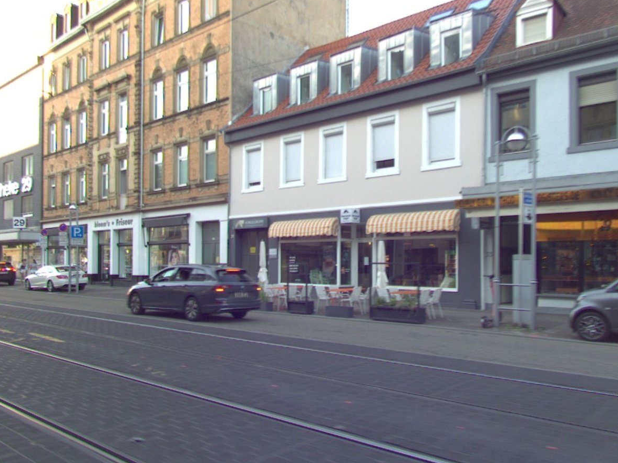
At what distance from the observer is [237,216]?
24.1m

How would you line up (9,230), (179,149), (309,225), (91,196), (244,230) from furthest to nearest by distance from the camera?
1. (9,230)
2. (91,196)
3. (179,149)
4. (244,230)
5. (309,225)

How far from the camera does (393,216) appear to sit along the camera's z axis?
18.4 m

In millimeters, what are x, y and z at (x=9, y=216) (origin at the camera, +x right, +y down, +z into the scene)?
(-24446, -1202, 42909)

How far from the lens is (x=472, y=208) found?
14.8m

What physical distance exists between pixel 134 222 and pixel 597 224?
23.4 meters

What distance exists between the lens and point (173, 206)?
27343mm

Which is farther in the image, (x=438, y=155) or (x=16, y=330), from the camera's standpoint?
(x=438, y=155)

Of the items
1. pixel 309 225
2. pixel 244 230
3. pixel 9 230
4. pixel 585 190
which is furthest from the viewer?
pixel 9 230

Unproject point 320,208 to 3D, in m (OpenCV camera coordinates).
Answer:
(0.47, -0.88, 20.76)

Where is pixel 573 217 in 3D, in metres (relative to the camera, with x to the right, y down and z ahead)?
(7.34, -0.38, 14.58)

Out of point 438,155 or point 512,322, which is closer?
point 512,322

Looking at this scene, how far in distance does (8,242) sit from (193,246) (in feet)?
66.4

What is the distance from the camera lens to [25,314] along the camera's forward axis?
14519mm

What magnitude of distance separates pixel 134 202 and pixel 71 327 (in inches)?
747

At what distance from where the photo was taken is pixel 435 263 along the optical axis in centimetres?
2331

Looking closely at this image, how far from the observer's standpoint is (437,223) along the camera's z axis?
16839 millimetres

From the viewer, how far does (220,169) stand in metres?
25.1

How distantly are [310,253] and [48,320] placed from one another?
42.6ft

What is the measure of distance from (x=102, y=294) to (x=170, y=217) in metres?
5.13

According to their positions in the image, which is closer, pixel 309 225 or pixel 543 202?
pixel 543 202

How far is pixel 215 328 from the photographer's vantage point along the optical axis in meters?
12.4

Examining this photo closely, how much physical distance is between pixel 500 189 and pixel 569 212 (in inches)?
75.1
